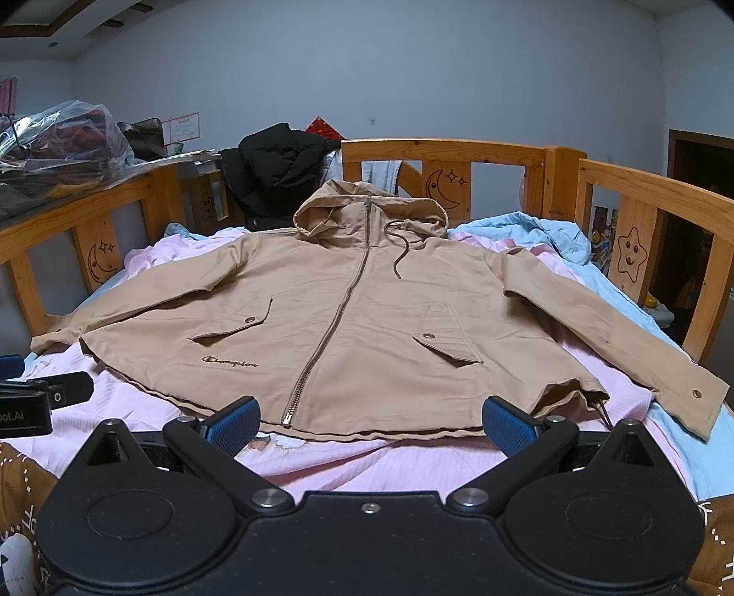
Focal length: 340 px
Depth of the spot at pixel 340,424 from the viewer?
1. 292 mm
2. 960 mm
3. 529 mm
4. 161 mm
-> 1
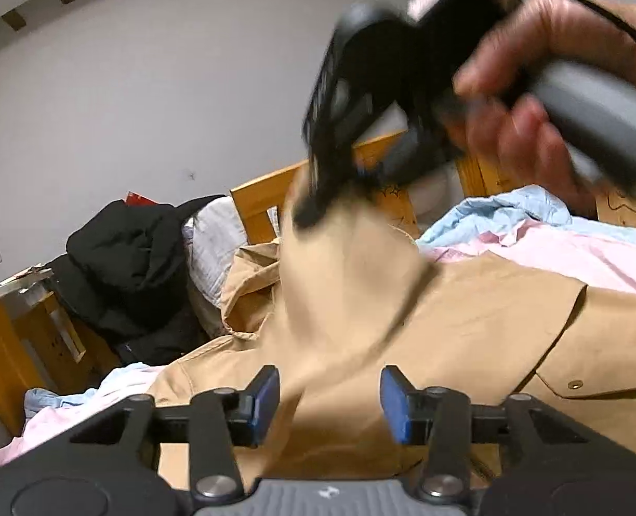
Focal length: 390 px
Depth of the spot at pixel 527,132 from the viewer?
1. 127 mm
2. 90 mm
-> 1
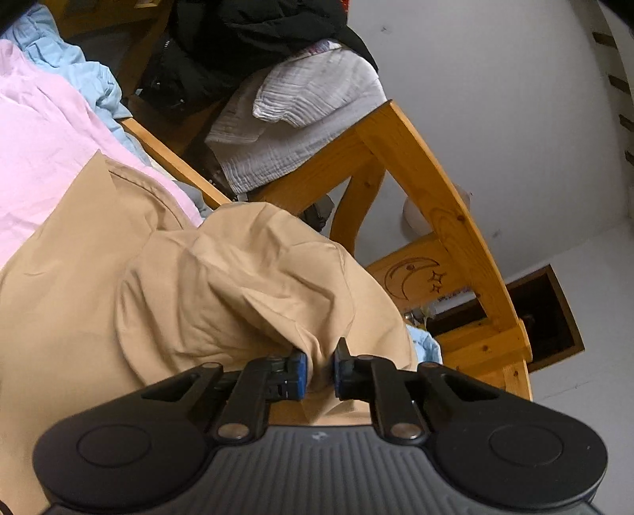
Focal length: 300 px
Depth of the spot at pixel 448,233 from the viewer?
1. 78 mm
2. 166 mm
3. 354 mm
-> 3
